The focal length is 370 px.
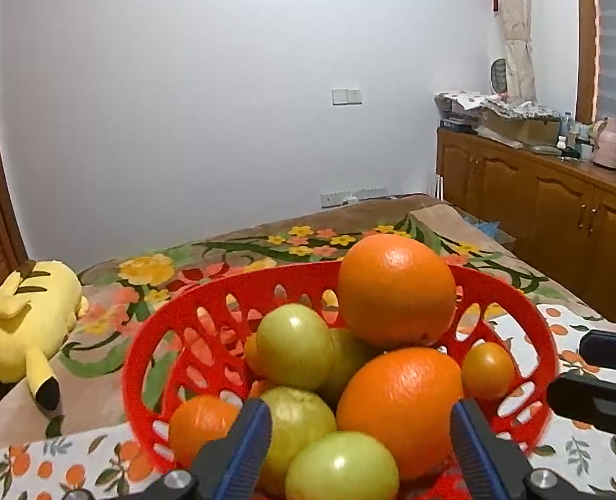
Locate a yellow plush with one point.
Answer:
[31, 325]

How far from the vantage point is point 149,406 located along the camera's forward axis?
2.049ft

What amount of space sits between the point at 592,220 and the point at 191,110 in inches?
75.37

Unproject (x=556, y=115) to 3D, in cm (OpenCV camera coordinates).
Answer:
(117.4, -73.0, 145.2)

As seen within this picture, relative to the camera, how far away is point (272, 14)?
165.8 cm

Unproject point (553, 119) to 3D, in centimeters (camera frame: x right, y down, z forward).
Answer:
(114.7, -69.8, 144.7)

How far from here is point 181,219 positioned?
1983mm

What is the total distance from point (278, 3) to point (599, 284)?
2013 millimetres

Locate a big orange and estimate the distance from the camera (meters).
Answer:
[396, 289], 0.219 meters

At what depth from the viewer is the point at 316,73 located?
6.095 ft

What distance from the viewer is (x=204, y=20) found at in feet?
5.186

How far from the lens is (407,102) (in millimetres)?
2049

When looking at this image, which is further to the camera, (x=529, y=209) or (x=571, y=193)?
(x=529, y=209)

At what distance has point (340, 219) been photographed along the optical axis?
1.371 m

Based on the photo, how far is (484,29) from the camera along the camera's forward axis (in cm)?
191.8

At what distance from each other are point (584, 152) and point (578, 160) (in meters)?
0.096

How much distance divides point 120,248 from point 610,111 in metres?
2.725

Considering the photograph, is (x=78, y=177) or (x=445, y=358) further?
(x=78, y=177)

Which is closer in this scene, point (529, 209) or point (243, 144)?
point (529, 209)
